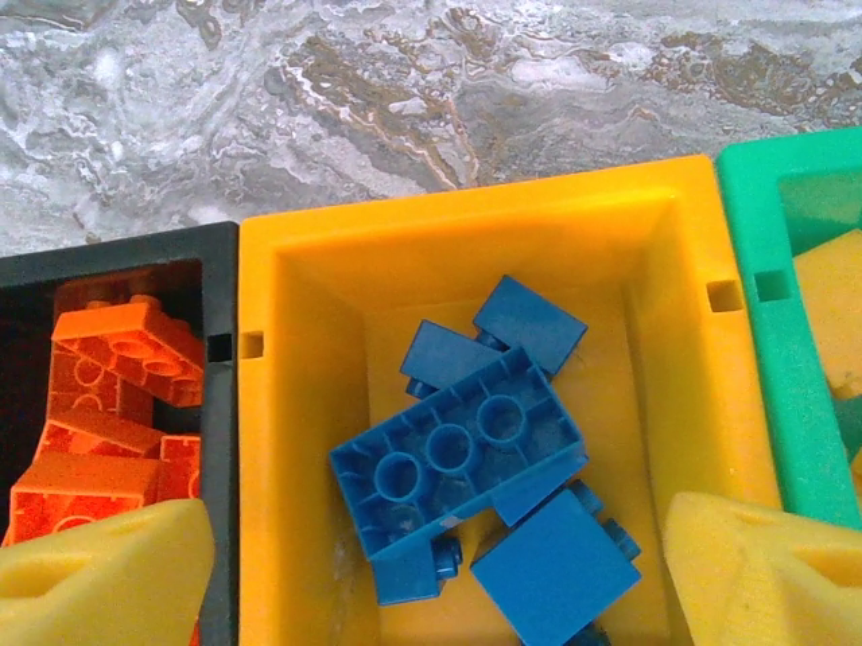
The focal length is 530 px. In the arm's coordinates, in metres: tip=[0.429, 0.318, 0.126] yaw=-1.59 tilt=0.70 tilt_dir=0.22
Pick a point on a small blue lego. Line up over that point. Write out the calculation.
Small blue lego: at (414, 575)
Where the gripper would land: (474, 498)
Error right in the image ≈ -0.022 m
Error up in the image ≈ -0.023 m
Image right, in the arm's axes = (cos(yaw), sin(yaw)) = (cos(-1.59), sin(-1.59)) = (-0.019, -1.000)
Image up, in the arm's axes = (-sin(yaw), cos(yaw)) = (1.000, -0.019)
Move = error right · image right + error up · image up = -0.022 · (-0.019, -1.000) + (-0.023) · (1.000, -0.019) = (-0.023, 0.022) m
Goal = tip + move = (0.429, 0.318) + (-0.023, 0.022) = (0.406, 0.340) m
Length of the move = √((-0.023)² + 0.022²) = 0.032 m
Lined up before moving (within 0.02 m)? 0.032 ≥ 0.02, so no
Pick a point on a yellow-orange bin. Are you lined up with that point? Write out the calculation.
Yellow-orange bin: at (624, 245)
Where the gripper would land: (474, 498)
Error right in the image ≈ 0.045 m
Error up in the image ≈ 0.068 m
Image right, in the arm's axes = (cos(yaw), sin(yaw)) = (cos(-1.59), sin(-1.59)) = (-0.019, -1.000)
Image up, in the arm's axes = (-sin(yaw), cos(yaw)) = (1.000, -0.019)
Move = error right · image right + error up · image up = 0.045 · (-0.019, -1.000) + 0.068 · (1.000, -0.019) = (0.067, -0.046) m
Goal = tip + move = (0.429, 0.318) + (0.067, -0.046) = (0.496, 0.272) m
Length of the move = √(0.067² + (-0.046)²) = 0.081 m
Lined up (within 0.02 m)? 0.081 ≥ 0.02, so no
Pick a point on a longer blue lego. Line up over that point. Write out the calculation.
Longer blue lego: at (428, 467)
Where the gripper would land: (474, 498)
Error right in the image ≈ -0.012 m
Error up in the image ≈ 0.009 m
Image right, in the arm's axes = (cos(yaw), sin(yaw)) = (cos(-1.59), sin(-1.59)) = (-0.019, -1.000)
Image up, in the arm's axes = (-sin(yaw), cos(yaw)) = (1.000, -0.019)
Move = error right · image right + error up · image up = -0.012 · (-0.019, -1.000) + 0.009 · (1.000, -0.019) = (0.009, 0.012) m
Goal = tip + move = (0.429, 0.318) + (0.009, 0.012) = (0.438, 0.330) m
Length of the move = √(0.009² + 0.012²) = 0.015 m
Lined up before moving (within 0.02 m)? 0.015 < 0.02, so yes
